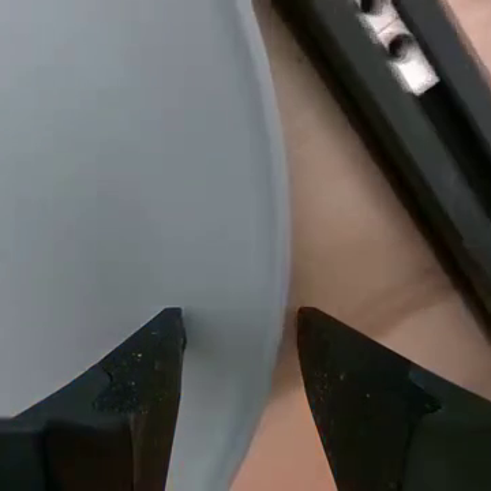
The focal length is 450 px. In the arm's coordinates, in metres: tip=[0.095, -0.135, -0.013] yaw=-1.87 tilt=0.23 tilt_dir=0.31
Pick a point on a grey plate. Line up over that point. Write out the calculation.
Grey plate: at (29, 192)
Going straight down, the gripper lands at: (245, 322)
Gap right in the picture ≈ -0.055 m
Gap up in the picture ≈ 0.032 m
Picture right, in the arm's axes = (cos(yaw), sin(yaw)) = (cos(-1.87), sin(-1.87)) = (-0.295, -0.956)
Picture up, in the arm's axes = (-sin(yaw), cos(yaw)) = (0.956, -0.295)
Move = gap right × picture right + gap up × picture up = -0.055 × (-0.295, -0.956) + 0.032 × (0.956, -0.295) = (0.047, 0.043) m
New position = tip + move = (0.095, -0.135) + (0.047, 0.043) = (0.142, -0.092) m
Distance to move = √(0.047² + 0.043²) = 0.064 m
Lined up before the move (within 0.02 m)? 0.064 ≥ 0.02, so no
